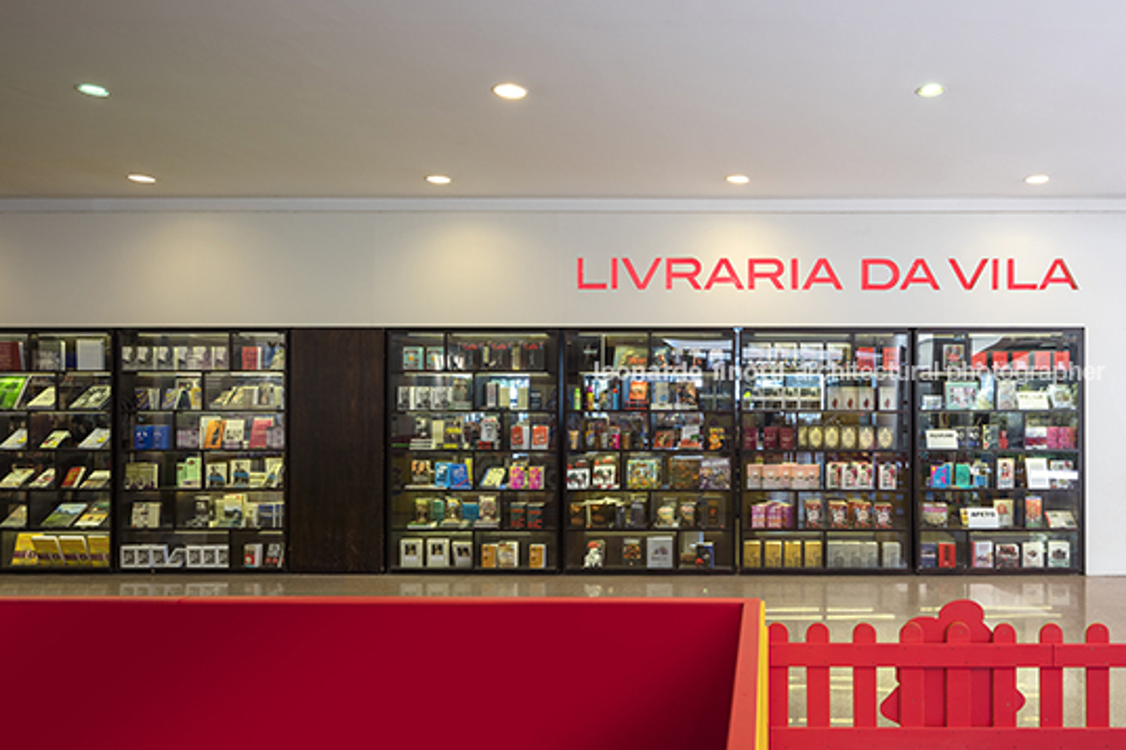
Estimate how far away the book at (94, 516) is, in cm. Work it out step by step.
Opposite edges: (75, 522), (106, 522)
True span ≈ 27.3 cm
Apparent span = 106 - 75 = 31 px
Focal length ≈ 740 px
Depth = focal length × true span / apparent span = 740 × 27.3 / 31 = 651.7 cm
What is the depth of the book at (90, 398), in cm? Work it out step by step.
Opposite edges: (71, 403), (107, 402)
True span ≈ 31.3 cm
Apparent span = √((107 - 71)² + (403 - 402)²) = 36 px
Depth = focal length × true span / apparent span = 740 × 31.3 / 36 = 643.4 cm
